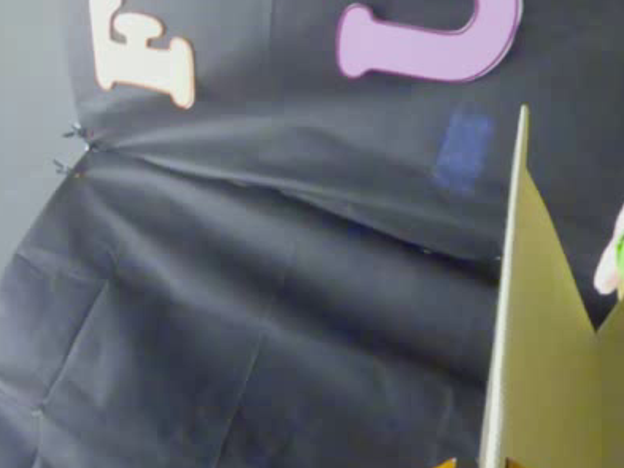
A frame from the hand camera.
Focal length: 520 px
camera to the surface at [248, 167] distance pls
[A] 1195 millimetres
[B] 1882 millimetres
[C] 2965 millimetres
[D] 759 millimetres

[A]

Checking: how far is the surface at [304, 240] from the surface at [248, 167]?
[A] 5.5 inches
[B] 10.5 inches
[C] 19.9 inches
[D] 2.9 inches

[B]

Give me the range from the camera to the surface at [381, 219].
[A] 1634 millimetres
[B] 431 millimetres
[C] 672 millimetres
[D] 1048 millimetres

[D]

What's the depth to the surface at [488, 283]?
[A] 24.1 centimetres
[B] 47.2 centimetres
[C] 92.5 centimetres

[C]

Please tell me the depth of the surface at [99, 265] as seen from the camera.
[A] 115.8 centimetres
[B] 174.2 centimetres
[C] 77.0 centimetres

[A]

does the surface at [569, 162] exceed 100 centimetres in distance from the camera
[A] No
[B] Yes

[A]

